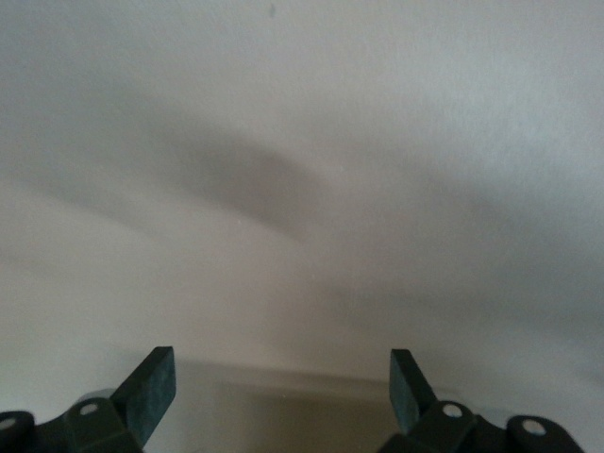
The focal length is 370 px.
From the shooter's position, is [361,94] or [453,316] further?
[453,316]

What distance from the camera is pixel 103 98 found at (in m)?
0.206

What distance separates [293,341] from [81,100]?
0.214 m

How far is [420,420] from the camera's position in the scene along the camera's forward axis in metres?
0.102

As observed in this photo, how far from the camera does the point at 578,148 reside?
8.25 inches

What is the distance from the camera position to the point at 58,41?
19.4 cm

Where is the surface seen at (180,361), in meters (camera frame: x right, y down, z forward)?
(-0.102, 0.108, 0.300)

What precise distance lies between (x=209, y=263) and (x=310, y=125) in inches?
4.63

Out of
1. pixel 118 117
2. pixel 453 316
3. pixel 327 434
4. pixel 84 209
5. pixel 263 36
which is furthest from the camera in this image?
pixel 327 434

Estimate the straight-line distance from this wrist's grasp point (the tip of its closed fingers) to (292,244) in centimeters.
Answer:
9.7

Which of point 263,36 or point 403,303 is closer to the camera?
point 263,36

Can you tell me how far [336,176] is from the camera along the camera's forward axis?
223 millimetres

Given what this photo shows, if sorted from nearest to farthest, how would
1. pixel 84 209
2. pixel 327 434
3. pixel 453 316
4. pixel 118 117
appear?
pixel 118 117 → pixel 84 209 → pixel 453 316 → pixel 327 434

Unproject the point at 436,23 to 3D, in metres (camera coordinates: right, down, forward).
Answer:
(0.067, -0.105, 0.184)

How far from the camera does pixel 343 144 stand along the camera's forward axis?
21.4cm

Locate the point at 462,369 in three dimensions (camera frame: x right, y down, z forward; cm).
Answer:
(12.7, 11.2, 29.3)

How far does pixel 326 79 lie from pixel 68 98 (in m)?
0.147

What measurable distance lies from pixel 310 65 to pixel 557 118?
0.140 metres

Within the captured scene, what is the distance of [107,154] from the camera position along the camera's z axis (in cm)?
22.1

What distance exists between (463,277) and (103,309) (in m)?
0.266

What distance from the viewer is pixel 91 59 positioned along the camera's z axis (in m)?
0.197

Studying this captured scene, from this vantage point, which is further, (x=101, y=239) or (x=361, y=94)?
(x=101, y=239)

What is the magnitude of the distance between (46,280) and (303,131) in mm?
218

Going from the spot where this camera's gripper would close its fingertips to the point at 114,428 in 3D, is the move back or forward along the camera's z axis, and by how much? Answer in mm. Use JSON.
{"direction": "back", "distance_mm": 67}

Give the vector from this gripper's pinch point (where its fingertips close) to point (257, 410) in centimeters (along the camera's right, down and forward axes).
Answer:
(-3.2, 9.8, 16.0)

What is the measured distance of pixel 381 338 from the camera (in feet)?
0.920

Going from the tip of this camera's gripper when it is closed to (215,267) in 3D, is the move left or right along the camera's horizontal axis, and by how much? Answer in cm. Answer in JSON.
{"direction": "left", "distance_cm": 5.2}
